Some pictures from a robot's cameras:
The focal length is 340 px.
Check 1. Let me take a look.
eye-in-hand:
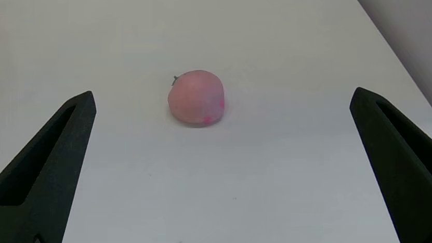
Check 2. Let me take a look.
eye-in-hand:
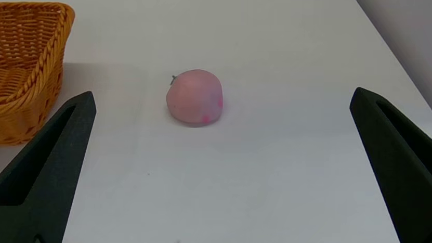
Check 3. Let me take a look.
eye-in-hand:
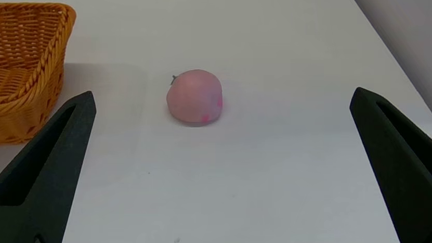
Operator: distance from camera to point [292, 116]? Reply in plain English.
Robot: Around 38.6 cm.
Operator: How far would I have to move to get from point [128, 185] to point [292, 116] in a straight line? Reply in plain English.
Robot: Just about 19.5 cm.
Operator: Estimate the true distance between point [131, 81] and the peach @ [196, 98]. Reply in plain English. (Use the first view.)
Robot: Just about 12.4 cm.
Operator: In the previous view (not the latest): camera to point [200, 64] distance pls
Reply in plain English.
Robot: 44.9 cm or so.
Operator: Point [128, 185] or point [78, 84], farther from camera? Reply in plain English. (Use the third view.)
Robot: The more distant is point [78, 84].
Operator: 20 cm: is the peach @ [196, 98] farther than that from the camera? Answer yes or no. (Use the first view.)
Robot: Yes
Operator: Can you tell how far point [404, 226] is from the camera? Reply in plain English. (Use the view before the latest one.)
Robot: Roughly 9.4 cm from the viewpoint.
